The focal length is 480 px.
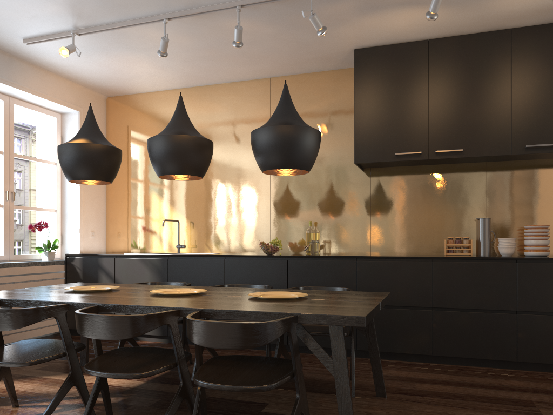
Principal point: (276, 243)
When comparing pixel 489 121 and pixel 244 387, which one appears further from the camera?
pixel 489 121

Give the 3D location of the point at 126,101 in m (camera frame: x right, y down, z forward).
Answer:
(-1.81, -1.71, 5.76)

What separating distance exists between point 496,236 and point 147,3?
3.57 m

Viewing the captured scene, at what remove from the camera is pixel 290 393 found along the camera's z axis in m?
3.17

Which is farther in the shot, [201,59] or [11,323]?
[201,59]

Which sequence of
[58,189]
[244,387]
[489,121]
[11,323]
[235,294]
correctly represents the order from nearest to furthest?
[244,387]
[11,323]
[235,294]
[489,121]
[58,189]

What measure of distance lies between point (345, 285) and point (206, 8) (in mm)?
2493

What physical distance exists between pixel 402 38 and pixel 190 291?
288 cm

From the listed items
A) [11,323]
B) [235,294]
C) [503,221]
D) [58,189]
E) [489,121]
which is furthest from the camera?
[58,189]

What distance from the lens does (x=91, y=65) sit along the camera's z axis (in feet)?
15.8

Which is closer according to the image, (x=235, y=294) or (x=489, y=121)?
(x=235, y=294)

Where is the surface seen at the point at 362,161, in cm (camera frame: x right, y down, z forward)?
(79, -74, 436)

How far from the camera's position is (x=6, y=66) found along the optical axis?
4505 millimetres

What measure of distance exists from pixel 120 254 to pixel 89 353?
108 centimetres

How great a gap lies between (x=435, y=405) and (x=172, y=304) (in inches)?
68.1

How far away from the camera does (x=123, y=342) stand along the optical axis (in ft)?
12.5

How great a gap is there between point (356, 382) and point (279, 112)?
1955 millimetres

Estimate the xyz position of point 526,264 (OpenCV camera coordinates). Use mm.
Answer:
(1948, 164, 3716)

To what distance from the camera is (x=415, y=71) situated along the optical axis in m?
4.21

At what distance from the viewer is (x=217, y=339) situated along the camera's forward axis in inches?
78.7

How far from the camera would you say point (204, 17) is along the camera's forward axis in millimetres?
3778

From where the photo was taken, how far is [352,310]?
89.1 inches

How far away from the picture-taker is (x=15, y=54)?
4.52 meters
